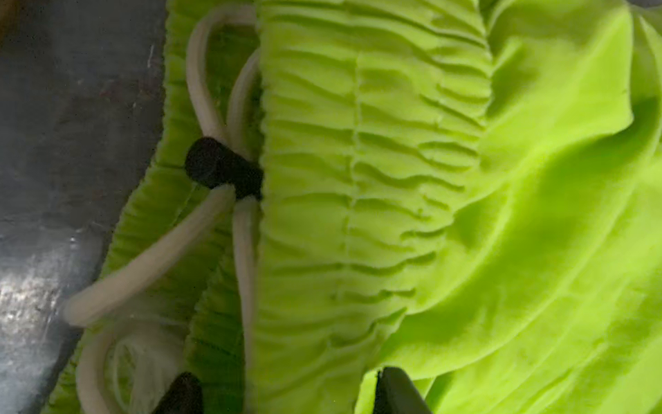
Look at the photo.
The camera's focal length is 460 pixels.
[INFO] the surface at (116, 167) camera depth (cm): 11.5
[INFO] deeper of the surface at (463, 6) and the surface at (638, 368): surface at (638, 368)
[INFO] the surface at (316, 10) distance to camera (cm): 7.5
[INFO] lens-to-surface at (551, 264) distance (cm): 16.3
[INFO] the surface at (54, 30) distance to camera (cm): 9.6
